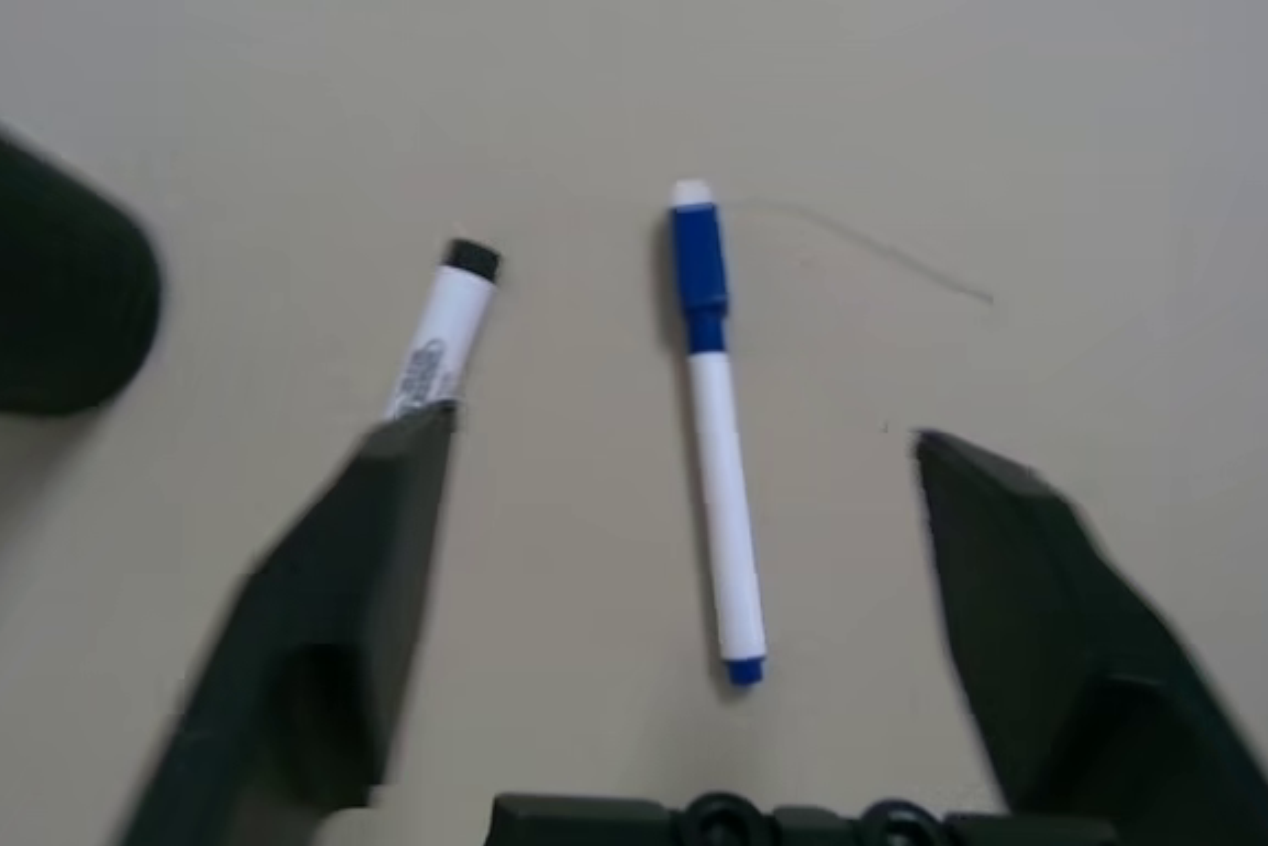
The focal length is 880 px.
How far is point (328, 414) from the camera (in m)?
0.213
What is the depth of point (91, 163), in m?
0.233
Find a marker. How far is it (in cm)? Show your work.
Location: (702, 282)
Edges: (690, 180), (746, 684)
Size in pixels = sqrt((746 - 690)**2 + (684 - 180)**2) = 507 px
Actual size ~ 11.7 cm
Distance = focal length * actual size / size in pixels = 880 * 11.7 / 507 = 20.3 cm
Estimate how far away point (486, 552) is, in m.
0.206
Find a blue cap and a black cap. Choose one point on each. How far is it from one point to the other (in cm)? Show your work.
Blue cap: at (697, 238), depth ~ 20.1 cm
Black cap: at (466, 255), depth ~ 20.9 cm
Offset across the image ~ 5.4 cm
Depth offset = 20.9 - 20.1 = 0.8 cm
Straight-line distance = sqrt(offset across the image**2 + depth offset**2) = sqrt(5.4**2 + 0.8**2) = 5.5 cm
